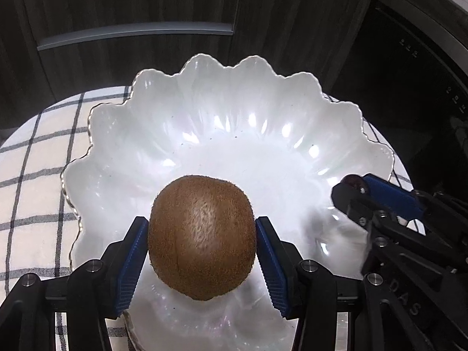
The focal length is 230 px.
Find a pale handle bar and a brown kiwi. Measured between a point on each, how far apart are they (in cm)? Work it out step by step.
Pale handle bar: at (137, 29), depth ≈ 55.3 cm
Brown kiwi: at (201, 234), depth ≈ 9.5 cm
Offset in the image plane ≈ 42.9 cm
Depth offset = 55.3 - 9.5 = 45.8 cm
Total distance = √(offset in the image plane² + depth offset²) = √(42.9² + 45.8²) = 62.8 cm
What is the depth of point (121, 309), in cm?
6.4
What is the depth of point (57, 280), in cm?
6.6
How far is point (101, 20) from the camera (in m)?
0.508
